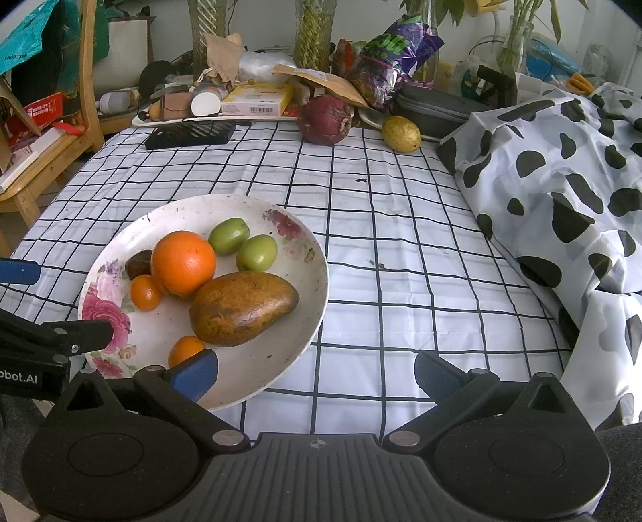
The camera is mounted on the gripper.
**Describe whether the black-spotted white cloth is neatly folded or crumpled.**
The black-spotted white cloth is crumpled.

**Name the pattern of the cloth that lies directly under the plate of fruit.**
A black grid on white

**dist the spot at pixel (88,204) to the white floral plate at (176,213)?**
Around 184 mm, point to point.

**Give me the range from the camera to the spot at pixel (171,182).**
Roughly 339 mm.

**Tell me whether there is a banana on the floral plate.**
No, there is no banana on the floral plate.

